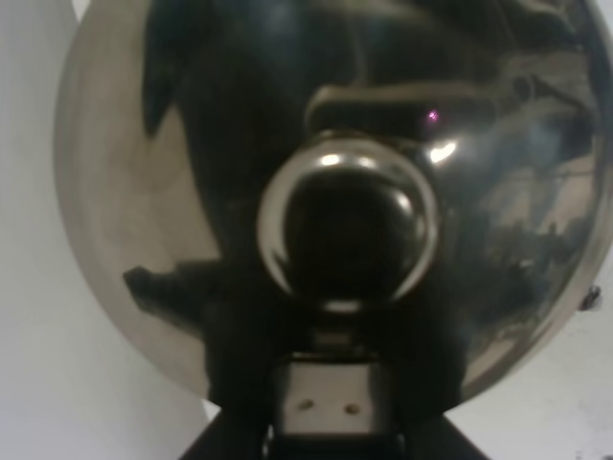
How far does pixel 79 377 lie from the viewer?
31.9 cm

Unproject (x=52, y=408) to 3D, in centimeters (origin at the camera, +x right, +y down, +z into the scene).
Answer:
(-13.3, 9.5, 30.9)

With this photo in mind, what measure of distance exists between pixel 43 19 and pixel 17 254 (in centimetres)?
11.8

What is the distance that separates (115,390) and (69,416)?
28 mm

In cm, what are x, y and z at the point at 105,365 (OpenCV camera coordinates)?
(-11.2, 7.8, 32.9)

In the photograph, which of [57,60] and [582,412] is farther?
[57,60]

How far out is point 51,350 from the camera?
1.006 ft

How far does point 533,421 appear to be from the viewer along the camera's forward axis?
23.2 centimetres

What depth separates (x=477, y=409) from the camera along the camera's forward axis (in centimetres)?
24.3

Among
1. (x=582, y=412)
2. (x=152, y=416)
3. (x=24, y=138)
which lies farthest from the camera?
(x=152, y=416)

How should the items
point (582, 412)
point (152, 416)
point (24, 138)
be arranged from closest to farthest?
point (582, 412), point (24, 138), point (152, 416)

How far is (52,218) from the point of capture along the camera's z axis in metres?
0.30

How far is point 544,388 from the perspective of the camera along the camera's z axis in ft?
0.73

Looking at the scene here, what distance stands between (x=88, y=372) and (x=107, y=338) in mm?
20

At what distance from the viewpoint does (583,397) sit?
0.712ft

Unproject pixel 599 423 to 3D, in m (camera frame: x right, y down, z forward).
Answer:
(0.108, 0.072, 0.217)

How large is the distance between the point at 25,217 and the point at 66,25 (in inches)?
3.86

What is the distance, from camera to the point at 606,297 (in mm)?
199

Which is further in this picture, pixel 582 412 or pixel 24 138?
pixel 24 138

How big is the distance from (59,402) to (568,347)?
0.25 metres

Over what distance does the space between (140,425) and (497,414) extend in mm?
210

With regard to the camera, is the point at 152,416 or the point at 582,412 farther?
the point at 152,416

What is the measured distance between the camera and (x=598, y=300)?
0.659 ft
